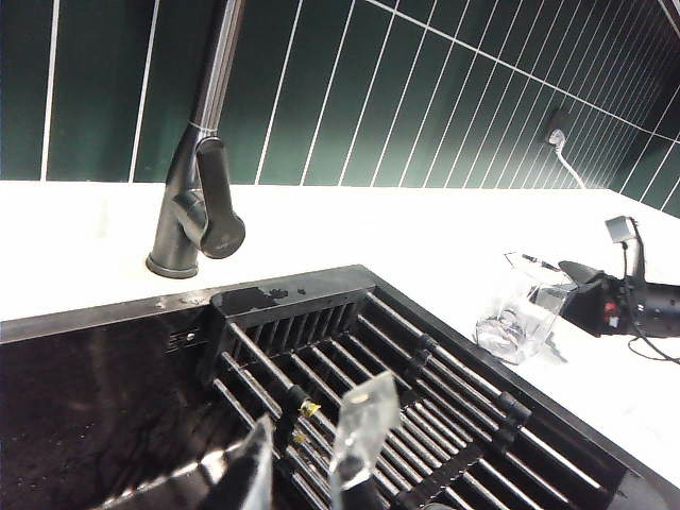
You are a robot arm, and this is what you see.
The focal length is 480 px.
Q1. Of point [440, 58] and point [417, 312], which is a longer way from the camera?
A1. point [440, 58]

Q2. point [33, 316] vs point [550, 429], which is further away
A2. point [550, 429]

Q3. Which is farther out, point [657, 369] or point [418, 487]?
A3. point [657, 369]

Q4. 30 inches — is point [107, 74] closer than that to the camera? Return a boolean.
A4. true

